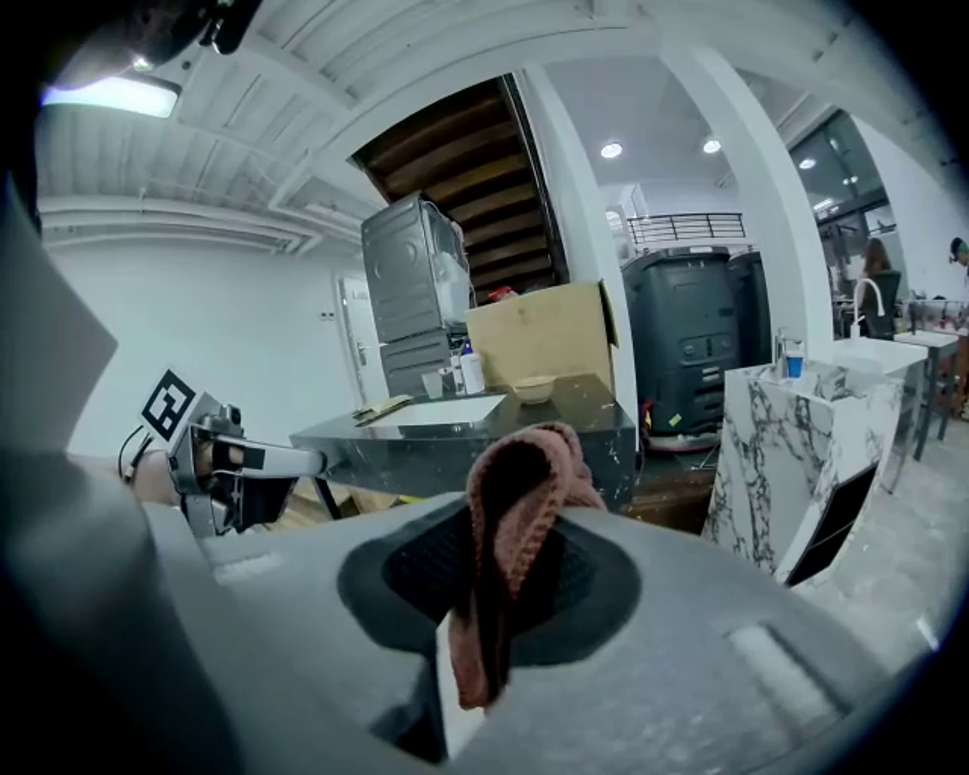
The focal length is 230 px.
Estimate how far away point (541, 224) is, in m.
1.897
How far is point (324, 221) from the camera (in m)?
1.683
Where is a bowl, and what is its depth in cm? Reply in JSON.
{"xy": [533, 389], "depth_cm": 53.9}
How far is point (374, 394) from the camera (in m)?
2.904
